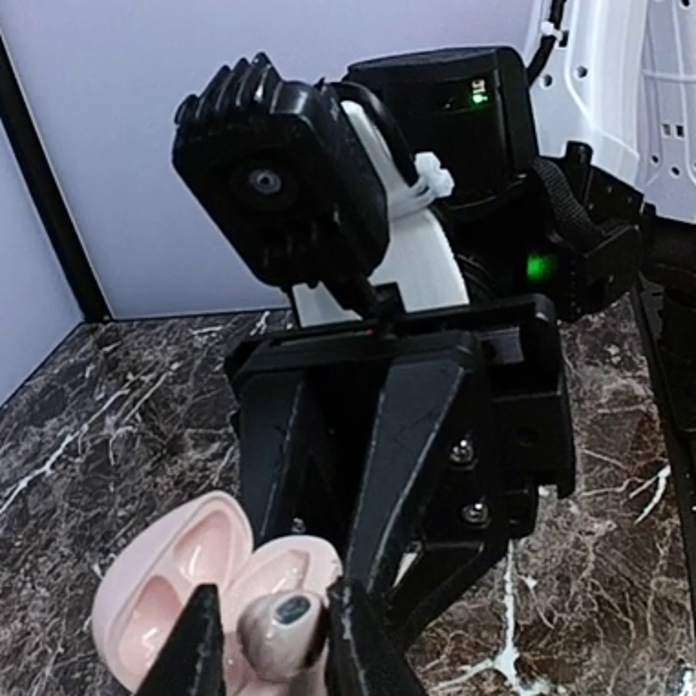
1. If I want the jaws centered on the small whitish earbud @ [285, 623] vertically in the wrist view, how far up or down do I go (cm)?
0.9 cm down
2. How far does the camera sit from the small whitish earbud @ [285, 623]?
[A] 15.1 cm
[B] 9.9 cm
B
